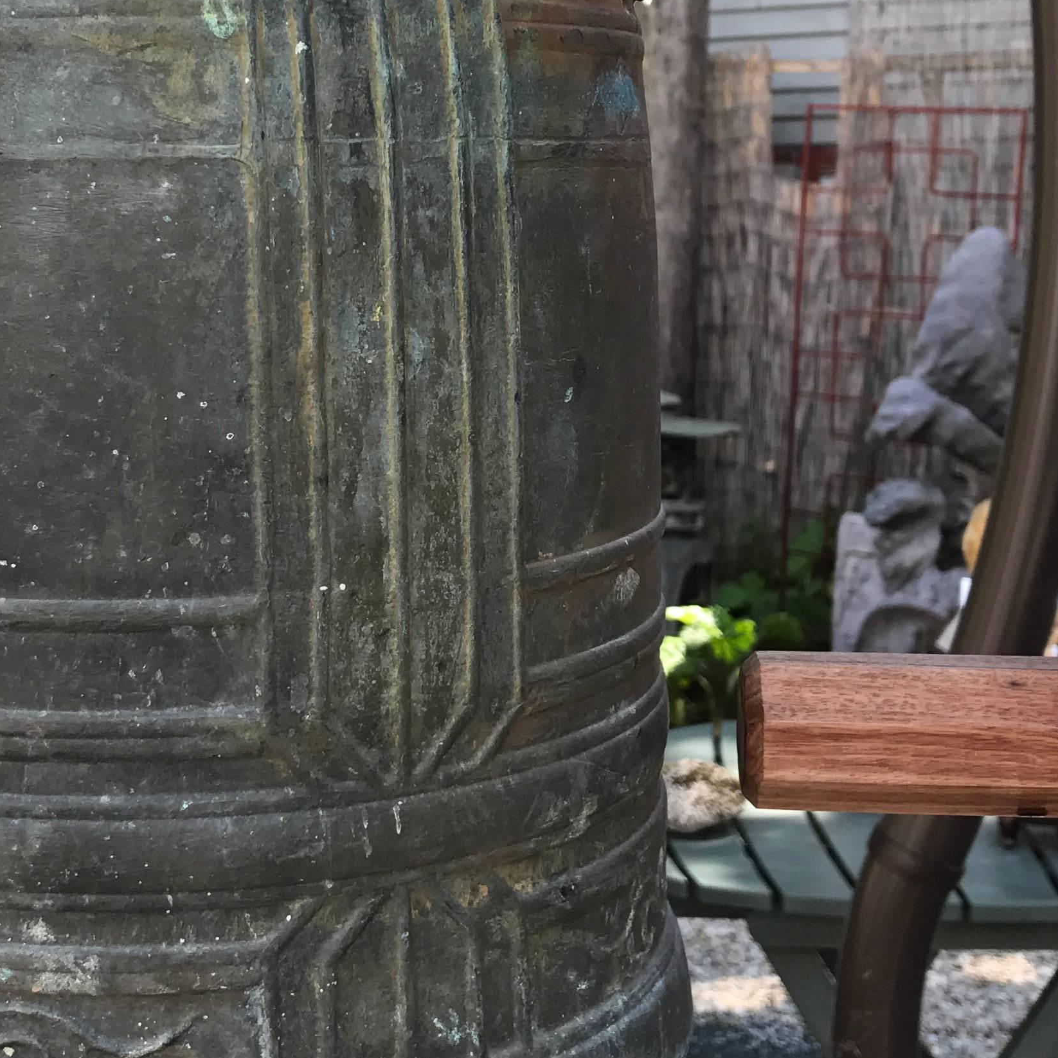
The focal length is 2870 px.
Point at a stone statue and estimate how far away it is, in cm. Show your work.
Pixel: (958, 460)
Edges: (877, 650), (1017, 258)
Apparent span = √((1017 − 877)² + (650 − 258)²) = 416 px
True span ≈ 56.9 cm
Distance from the camera = focal length × true span ÷ apparent span = 2870 × 56.9 ÷ 416 = 392.6 cm
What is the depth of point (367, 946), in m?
1.400
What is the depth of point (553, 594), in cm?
142.9
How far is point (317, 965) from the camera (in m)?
1.393
